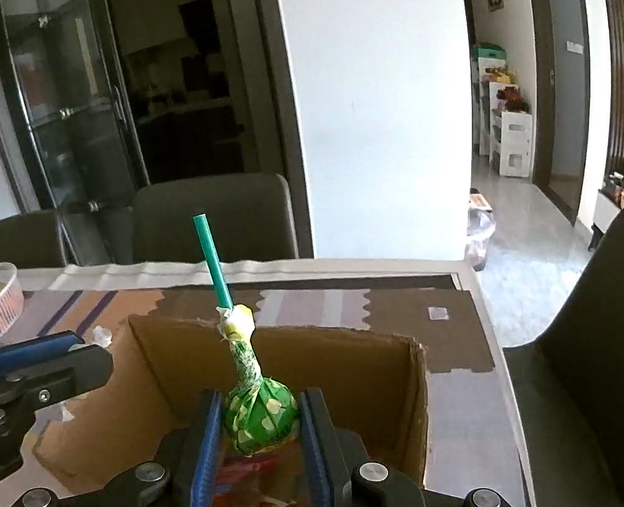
the green spotted lollipop at x=259, y=413 or pixel x=285, y=132 in front = green spotted lollipop at x=259, y=413
pixel x=5, y=247 or pixel x=180, y=23 in front = pixel x=5, y=247
pixel x=109, y=309 or pixel x=324, y=177 in front = pixel x=109, y=309
pixel x=173, y=36 camera range (feet) = 5
measured depth of pixel x=295, y=158 (feet) = 4
